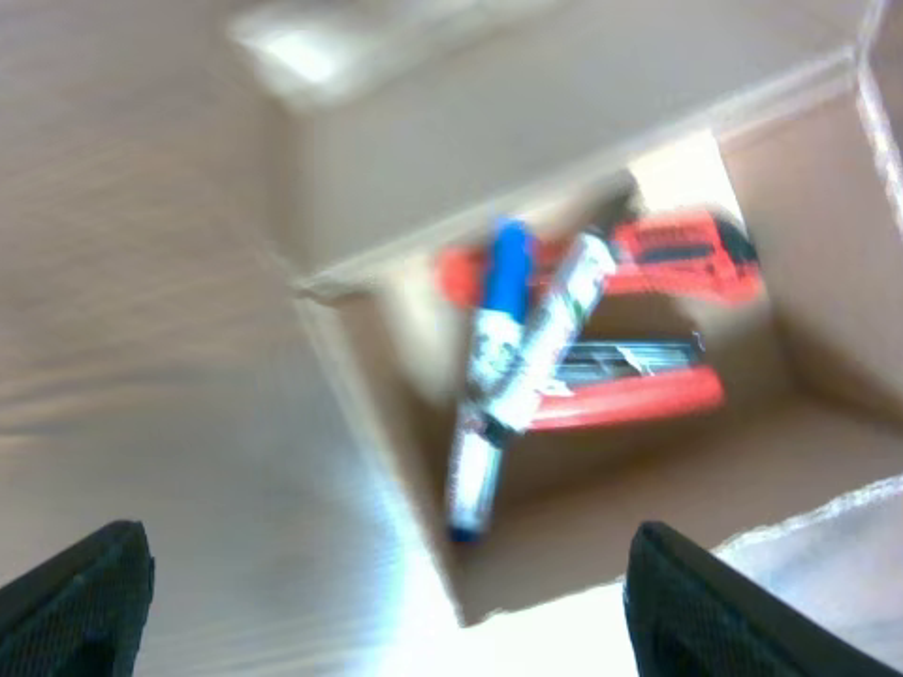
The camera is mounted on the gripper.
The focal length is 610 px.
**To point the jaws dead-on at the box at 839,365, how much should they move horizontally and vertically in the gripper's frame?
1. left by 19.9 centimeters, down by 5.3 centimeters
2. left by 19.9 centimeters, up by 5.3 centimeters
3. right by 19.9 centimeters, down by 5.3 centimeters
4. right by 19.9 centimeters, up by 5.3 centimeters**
3. right by 19.9 centimeters, down by 5.3 centimeters

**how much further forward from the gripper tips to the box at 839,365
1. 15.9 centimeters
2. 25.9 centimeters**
1. 15.9 centimeters

